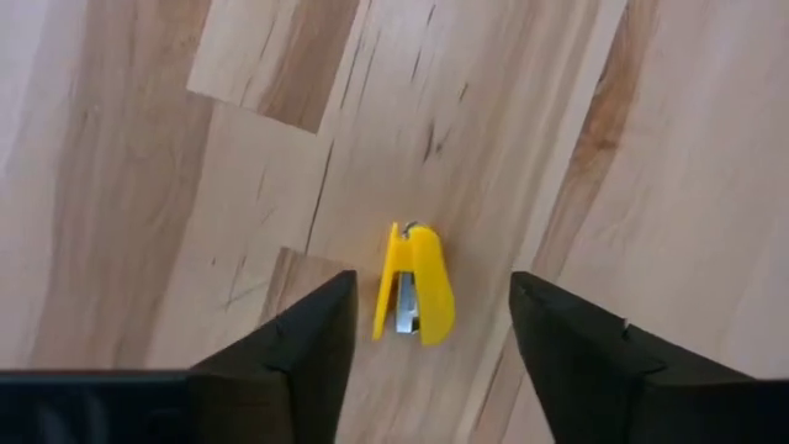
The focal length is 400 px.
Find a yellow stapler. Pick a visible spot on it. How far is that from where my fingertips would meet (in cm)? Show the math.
Where the fingertips would meet: at (434, 295), depth ≈ 11.0 cm
Yellow stapler: at (414, 265), depth ≈ 12.7 cm
Forward = object depth − fingertip depth = 12.7 − 11.0 = 1.7 cm
Right of the fingertips ≈ -0.5 cm
Down from the fingertips ≈ -0.6 cm
Distance = √(forward² + right² + down²) = √(1.7² + (-0.5)² + (-0.6)²) = 1.9 cm
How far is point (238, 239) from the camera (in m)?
0.136
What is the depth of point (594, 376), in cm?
6.6
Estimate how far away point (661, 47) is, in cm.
14.9
